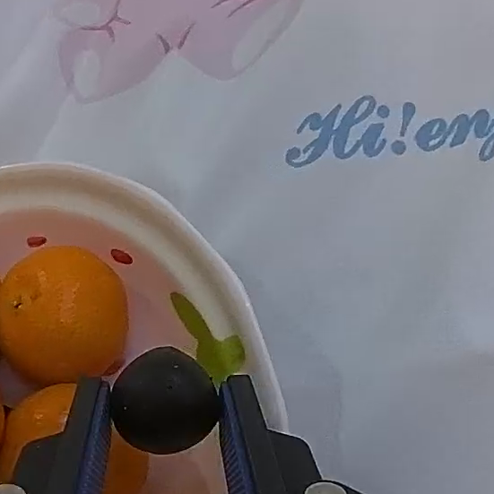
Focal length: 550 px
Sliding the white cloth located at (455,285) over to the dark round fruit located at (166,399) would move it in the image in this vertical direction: down.
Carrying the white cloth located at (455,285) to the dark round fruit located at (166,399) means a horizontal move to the left in the frame.
